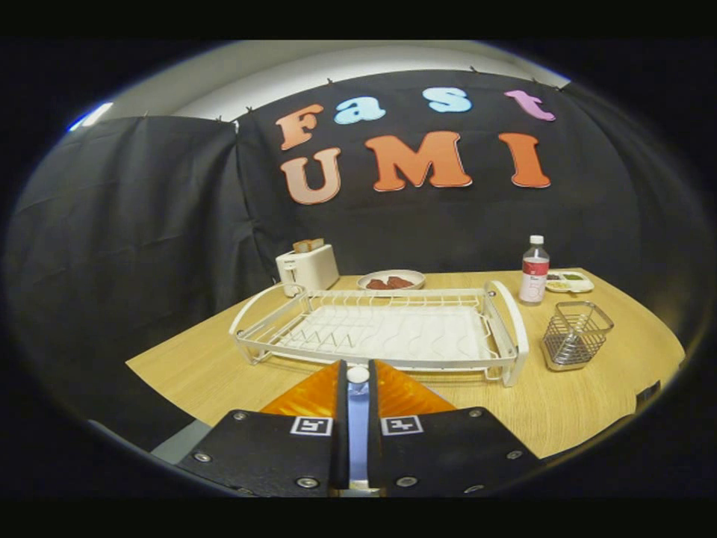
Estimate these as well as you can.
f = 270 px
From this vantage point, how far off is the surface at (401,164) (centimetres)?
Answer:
73.6 centimetres or so.
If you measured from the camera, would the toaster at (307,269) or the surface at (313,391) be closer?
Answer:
The surface at (313,391), it seems.
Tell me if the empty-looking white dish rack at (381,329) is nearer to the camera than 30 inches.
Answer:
yes
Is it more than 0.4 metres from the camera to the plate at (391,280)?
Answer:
yes
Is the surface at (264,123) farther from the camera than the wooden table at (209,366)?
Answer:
yes
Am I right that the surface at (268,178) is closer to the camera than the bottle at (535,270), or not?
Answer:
no
